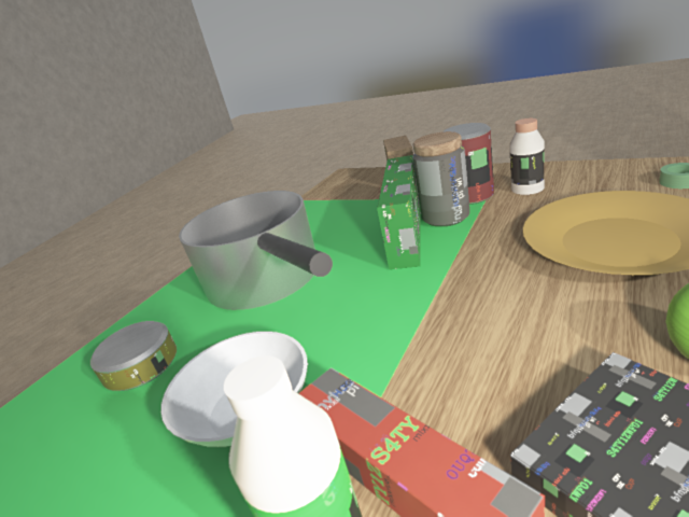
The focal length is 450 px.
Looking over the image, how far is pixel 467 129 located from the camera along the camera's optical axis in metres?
0.67

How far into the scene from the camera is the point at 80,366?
54.4cm

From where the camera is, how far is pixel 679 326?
0.34 m

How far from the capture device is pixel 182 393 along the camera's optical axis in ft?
1.37

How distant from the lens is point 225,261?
1.775ft

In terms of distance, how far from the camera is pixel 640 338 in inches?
15.47

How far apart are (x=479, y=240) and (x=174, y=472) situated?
443 mm

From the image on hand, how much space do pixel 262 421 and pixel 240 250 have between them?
0.34 meters

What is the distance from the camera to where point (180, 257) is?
2351mm

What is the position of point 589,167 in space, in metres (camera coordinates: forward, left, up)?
(0.731, -0.398, 0.148)

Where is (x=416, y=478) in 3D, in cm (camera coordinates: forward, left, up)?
(27.7, -4.4, -13.6)

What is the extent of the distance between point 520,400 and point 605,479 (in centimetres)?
10.1

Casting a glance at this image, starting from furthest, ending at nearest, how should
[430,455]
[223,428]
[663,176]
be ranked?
[663,176] > [223,428] > [430,455]

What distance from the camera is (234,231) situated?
689 mm

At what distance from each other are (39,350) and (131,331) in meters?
1.67

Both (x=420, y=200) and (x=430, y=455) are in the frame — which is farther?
(x=420, y=200)

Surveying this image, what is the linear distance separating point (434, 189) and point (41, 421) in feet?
1.77

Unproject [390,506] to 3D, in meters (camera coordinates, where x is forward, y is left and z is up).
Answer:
(0.307, -0.031, -0.169)

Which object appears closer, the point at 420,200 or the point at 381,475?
the point at 381,475

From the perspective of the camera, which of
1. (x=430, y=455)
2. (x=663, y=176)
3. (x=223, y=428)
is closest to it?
(x=430, y=455)

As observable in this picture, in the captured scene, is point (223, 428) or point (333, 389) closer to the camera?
point (333, 389)

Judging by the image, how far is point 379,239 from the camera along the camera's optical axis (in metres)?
0.67

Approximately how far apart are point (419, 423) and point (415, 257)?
0.28 m
